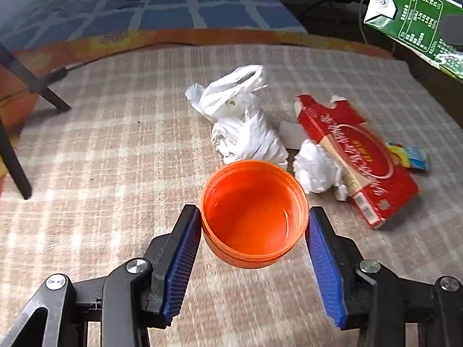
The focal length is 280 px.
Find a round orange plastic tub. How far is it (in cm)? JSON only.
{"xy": [250, 200], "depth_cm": 12.6}
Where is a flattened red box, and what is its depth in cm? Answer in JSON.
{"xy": [359, 154], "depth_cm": 25.7}
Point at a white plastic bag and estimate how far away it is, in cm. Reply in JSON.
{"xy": [236, 114], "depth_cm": 25.9}
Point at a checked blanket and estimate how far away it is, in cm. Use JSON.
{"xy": [105, 145], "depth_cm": 27.2}
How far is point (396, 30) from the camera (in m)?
0.156
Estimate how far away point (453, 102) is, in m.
1.104
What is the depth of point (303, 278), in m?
0.202
